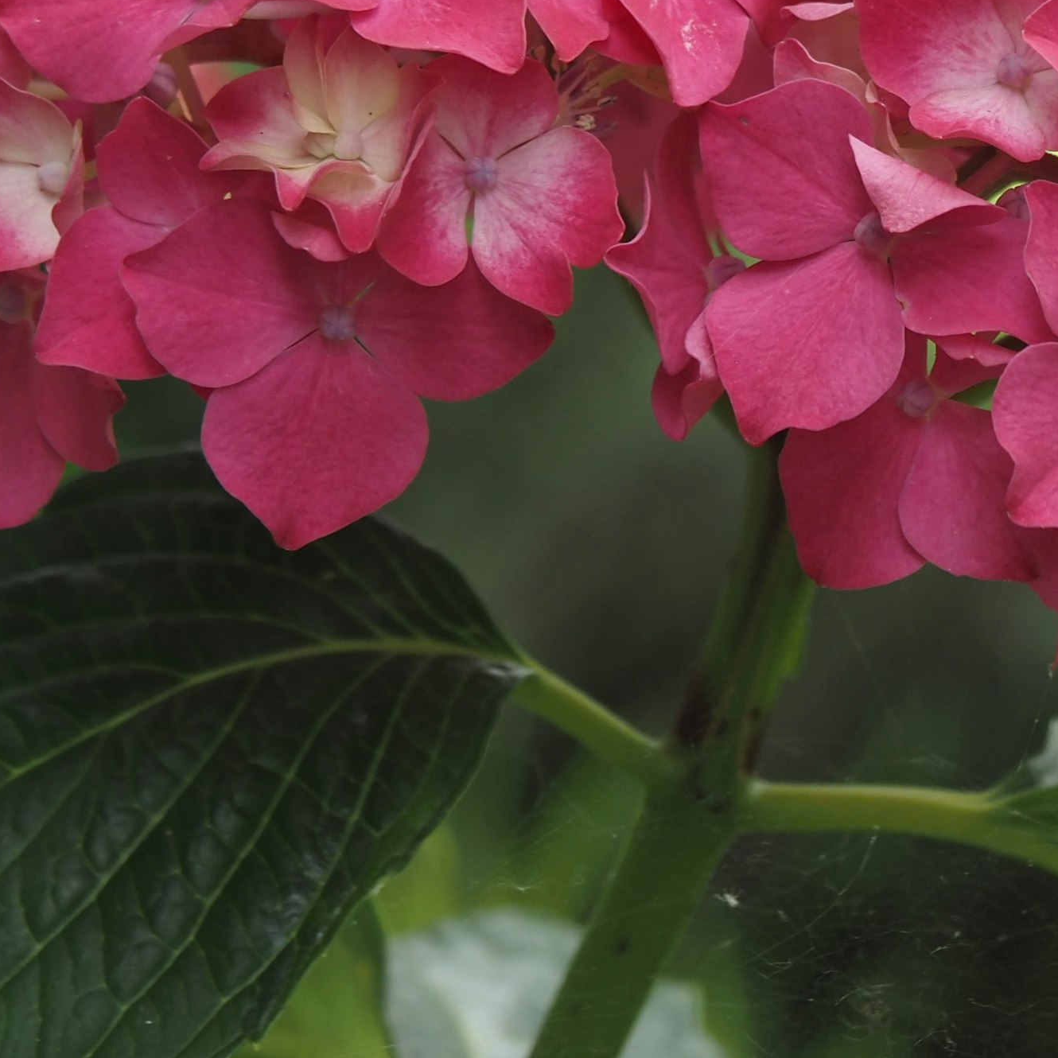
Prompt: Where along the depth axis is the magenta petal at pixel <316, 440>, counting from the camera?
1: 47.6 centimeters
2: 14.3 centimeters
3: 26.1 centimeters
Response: 3

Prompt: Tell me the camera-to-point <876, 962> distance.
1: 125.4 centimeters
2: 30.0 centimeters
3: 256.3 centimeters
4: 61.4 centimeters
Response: 2

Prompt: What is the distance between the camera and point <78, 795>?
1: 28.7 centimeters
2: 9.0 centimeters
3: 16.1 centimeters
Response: 1

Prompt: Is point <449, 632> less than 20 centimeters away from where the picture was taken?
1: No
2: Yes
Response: 1

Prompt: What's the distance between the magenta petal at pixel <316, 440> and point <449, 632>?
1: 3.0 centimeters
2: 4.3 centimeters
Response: 2

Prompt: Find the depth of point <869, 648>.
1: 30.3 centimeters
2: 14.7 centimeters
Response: 1

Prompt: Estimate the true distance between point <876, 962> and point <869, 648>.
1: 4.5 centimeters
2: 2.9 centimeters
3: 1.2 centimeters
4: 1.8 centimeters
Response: 2

